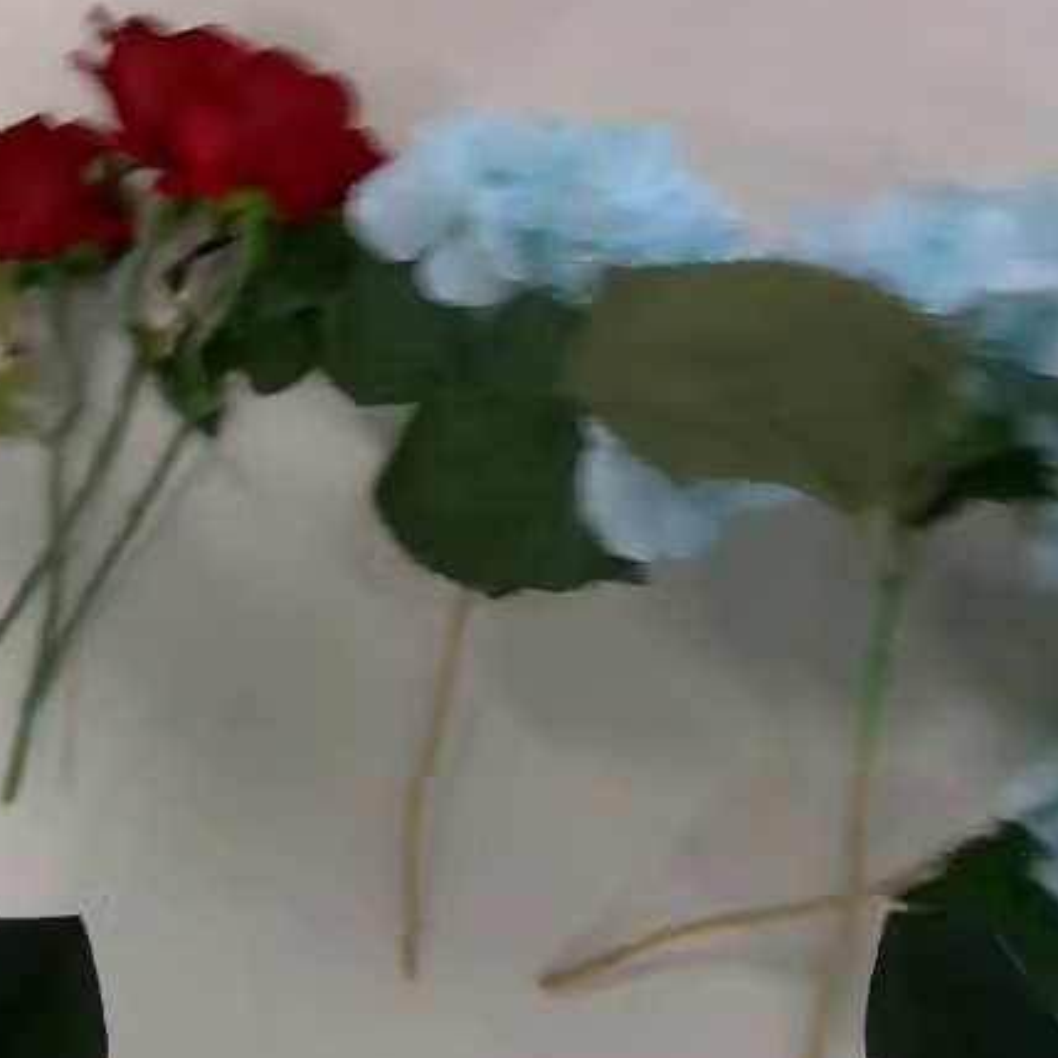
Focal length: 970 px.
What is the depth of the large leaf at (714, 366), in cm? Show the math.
True size: about 8.5 cm
Edge pixels: (579, 341), (948, 410)
Size in the image = sqrt((948 - 579)^2 + (410 - 341)^2) = 375 px
Depth = focal length * true size / size in the image = 970 * 8.5 / 375 = 22.0 cm
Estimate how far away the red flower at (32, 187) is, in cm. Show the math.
True size: about 6.4 cm
Edge pixels: (23, 121), (42, 260)
Size in the image = sqrt((42 - 23)^2 + (260 - 121)^2) = 140 px
Depth = focal length * true size / size in the image = 970 * 6.4 / 140 = 44.3 cm
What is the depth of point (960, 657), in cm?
29.4
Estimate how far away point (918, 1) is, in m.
0.340
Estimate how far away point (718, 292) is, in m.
0.195
